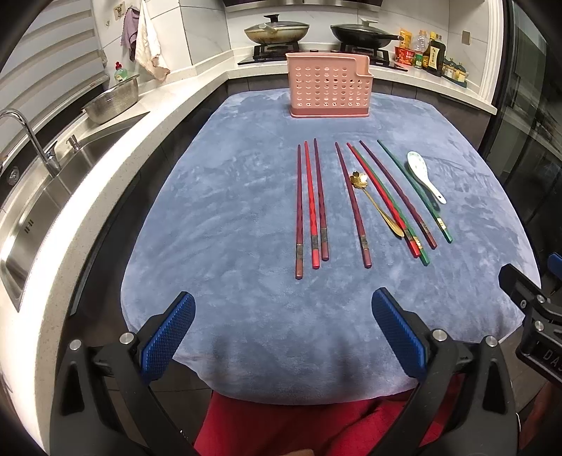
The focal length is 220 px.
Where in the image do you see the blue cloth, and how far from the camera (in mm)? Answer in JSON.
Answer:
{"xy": [228, 218], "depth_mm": 279}

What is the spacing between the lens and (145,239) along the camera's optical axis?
27.3cm

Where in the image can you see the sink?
(39, 196)

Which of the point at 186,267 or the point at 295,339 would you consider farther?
the point at 186,267

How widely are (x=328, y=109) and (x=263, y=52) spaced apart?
74.4 centimetres

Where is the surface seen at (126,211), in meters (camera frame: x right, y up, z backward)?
(-0.276, 0.029, -0.312)

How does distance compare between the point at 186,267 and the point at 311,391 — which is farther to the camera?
the point at 186,267

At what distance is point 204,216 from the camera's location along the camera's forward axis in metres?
0.28

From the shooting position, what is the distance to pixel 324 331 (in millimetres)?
188

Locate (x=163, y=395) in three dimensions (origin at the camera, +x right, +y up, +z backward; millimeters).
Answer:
(-446, -632, -534)

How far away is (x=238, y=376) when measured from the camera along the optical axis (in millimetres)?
171

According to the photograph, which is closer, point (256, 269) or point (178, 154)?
point (256, 269)

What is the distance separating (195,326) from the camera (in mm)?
198

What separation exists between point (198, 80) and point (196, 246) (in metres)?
0.69

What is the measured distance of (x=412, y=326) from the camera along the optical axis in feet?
0.23

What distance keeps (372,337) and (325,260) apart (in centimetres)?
9.8

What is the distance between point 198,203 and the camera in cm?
30.1

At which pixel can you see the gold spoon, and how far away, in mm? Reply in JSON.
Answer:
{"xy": [378, 205], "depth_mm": 271}

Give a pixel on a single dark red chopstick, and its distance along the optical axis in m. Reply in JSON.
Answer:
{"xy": [354, 207], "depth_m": 0.270}

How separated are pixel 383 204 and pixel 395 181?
0.183ft

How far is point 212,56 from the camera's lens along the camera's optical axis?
79.5cm
